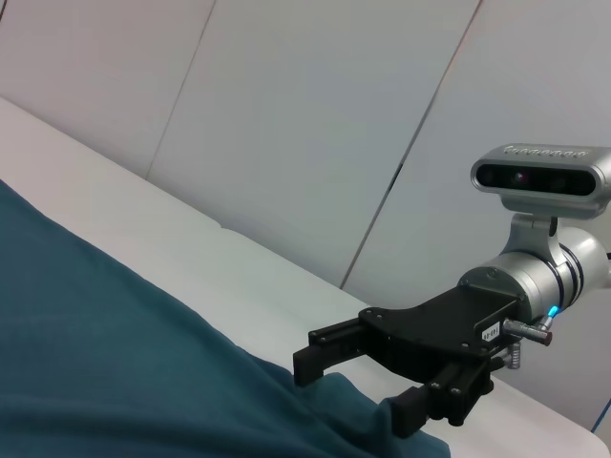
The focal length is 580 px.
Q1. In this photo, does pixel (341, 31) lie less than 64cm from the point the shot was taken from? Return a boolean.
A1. False

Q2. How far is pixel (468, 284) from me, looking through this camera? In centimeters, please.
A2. Somewhere near 40.6cm.

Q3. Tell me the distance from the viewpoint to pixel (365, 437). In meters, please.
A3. Around 0.411m.

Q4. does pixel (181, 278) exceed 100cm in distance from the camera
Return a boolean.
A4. False

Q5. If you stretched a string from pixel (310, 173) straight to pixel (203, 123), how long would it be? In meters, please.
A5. It comes to 0.205m.

